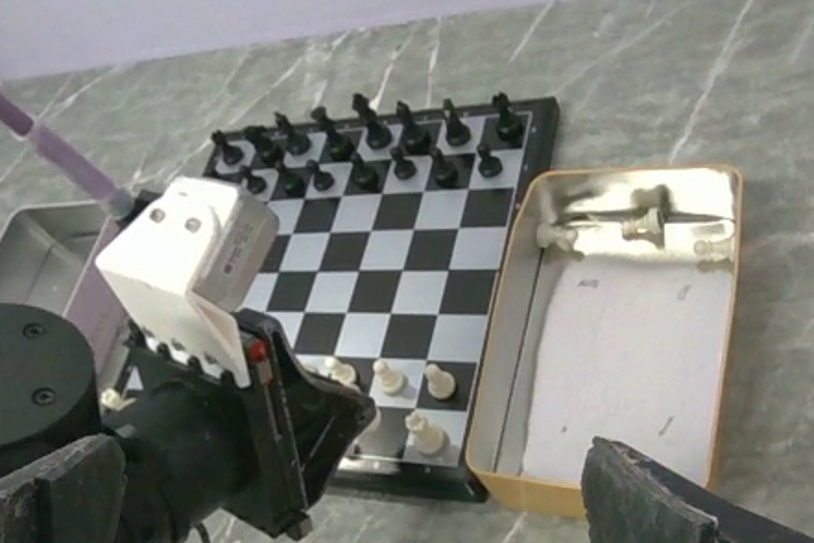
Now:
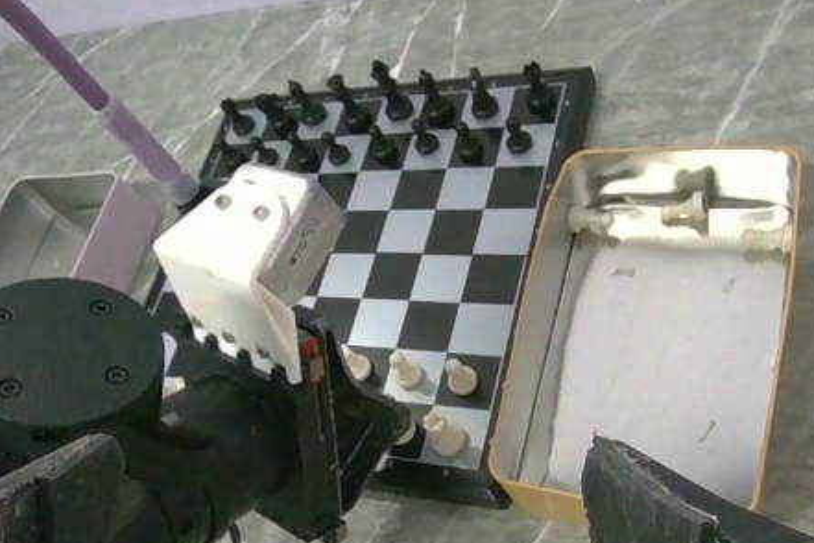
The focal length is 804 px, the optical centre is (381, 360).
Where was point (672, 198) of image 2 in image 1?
[631, 215]
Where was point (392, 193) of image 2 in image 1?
[373, 215]
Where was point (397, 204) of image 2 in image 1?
[378, 225]
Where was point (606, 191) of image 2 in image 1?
[570, 209]
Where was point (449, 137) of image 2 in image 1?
[425, 163]
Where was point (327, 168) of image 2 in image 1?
[312, 194]
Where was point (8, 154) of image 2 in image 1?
[6, 186]
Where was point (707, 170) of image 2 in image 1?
[661, 189]
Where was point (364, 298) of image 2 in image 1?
[349, 312]
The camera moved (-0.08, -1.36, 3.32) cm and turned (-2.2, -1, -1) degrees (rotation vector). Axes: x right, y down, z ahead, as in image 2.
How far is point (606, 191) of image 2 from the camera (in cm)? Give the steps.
Match in image 1: (570, 209)
Lens distortion: small
Without the rotation = (570, 209) rotated by (2.2, 1, 1) degrees = (589, 180)
Disparity in x = 589 - 606 = -17 px
Pixels from centre = 589 - 381 = 208 px
Depth = (focal length × move right - pixels from centre × move ahead) / disparity = (804 × (-0.08) - 208 × 3.32) / (-17) = (-64.32 - 690.56) / (-17) = -754.88 / (-17) = 44.4 cm
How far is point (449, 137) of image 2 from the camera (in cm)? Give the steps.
Match in image 1: (425, 163)
Lens distortion: small
Without the rotation = (425, 163) rotated by (2.2, 1, 1) degrees = (443, 131)
Disparity in x = 443 - 449 = -6 px, too small to triangulate
Depth ≈ 51.9 cm
